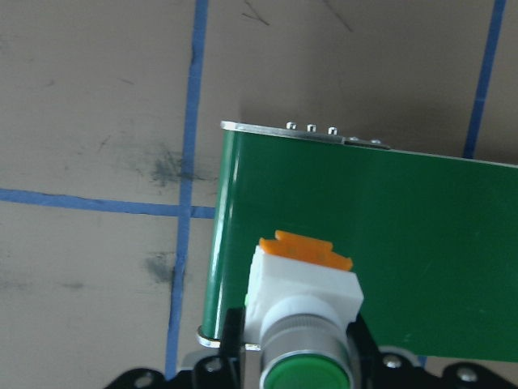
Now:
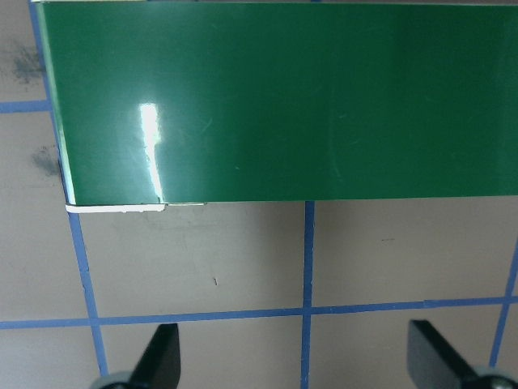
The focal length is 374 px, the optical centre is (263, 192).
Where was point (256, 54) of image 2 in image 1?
[438, 207]
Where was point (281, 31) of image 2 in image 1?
[467, 187]
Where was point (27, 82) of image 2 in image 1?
[162, 185]
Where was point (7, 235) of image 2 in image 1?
[95, 340]
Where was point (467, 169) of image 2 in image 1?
out of view
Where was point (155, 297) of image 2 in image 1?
out of view
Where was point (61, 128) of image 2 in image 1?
[219, 256]
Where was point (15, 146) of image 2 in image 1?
[132, 248]
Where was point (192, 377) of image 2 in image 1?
out of view
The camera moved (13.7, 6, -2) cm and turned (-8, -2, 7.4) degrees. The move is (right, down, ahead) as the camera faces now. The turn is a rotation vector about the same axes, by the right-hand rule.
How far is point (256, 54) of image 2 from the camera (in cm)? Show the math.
In image 1: (438, 207)
Lens distortion: small
Without the rotation = (438, 207) rotated by (8, 2, -7.4) degrees = (453, 130)
Parallax in x = 453 - 256 = 197 px
Pixels from centre = 453 - 263 = 190 px
Depth = (focal length × move right - pixels from centre × move ahead) / parallax = (374 × 13.7 - 190 × (-2)) / 197 = (5123.8 - (-380)) / 197 = 5503.8 / 197 = 27.9 cm
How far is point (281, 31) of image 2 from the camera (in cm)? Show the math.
In image 1: (467, 187)
Lens distortion: small
Without the rotation = (467, 187) rotated by (8, 2, -7.4) degrees = (482, 106)
Parallax in x = 482 - 281 = 201 px
Pixels from centre = 482 - 263 = 219 px
Depth = (focal length × move right - pixels from centre × move ahead) / parallax = (374 × 13.7 - 219 × (-2)) / 201 = (5123.8 - (-438)) / 201 = 5561.8 / 201 = 27.7 cm
